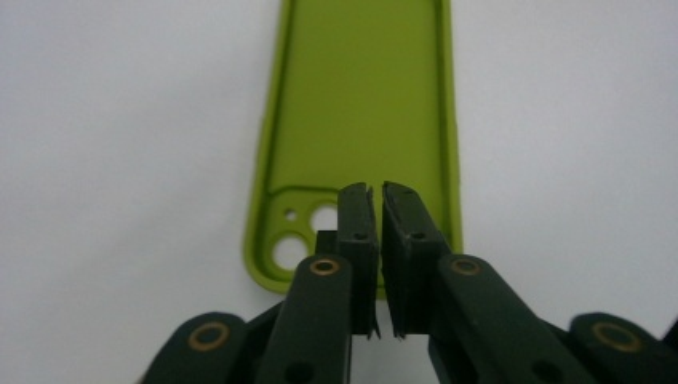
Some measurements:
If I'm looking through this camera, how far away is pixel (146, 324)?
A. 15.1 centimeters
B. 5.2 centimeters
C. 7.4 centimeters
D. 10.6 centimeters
A
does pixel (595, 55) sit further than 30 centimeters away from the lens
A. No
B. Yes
A
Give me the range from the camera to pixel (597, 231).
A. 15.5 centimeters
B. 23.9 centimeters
A
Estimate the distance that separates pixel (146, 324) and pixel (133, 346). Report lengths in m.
0.010 meters.
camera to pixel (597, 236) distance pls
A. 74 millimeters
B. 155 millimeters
B
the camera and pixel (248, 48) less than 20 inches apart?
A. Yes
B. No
A
